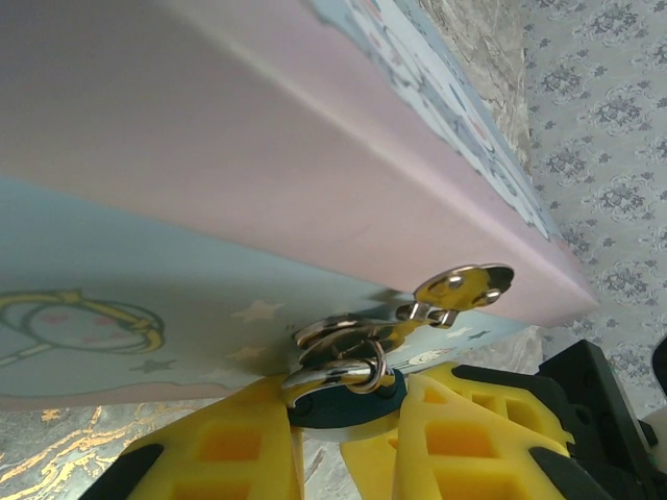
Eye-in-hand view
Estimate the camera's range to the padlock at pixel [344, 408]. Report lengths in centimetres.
I'd say 7.8 cm.

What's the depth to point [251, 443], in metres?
Approximately 0.070 m.

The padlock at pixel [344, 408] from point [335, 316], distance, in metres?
About 0.022 m apart.

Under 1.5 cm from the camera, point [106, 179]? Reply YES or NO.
NO

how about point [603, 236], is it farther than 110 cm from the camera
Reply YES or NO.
NO

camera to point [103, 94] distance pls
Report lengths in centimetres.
2.7 cm or so.

